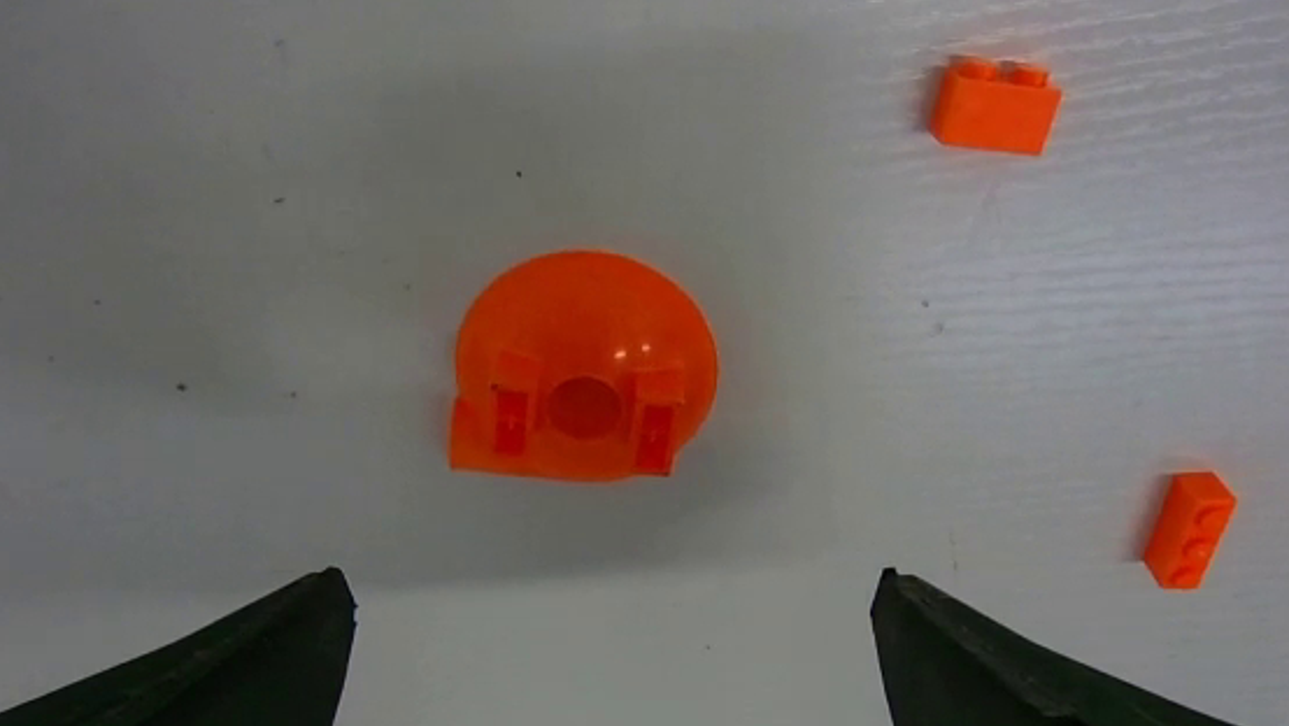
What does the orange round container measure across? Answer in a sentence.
The orange round container is roughly 4.6 cm across.
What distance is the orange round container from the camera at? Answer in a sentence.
Along the camera's viewing axis, the orange round container is 15.0 cm out.
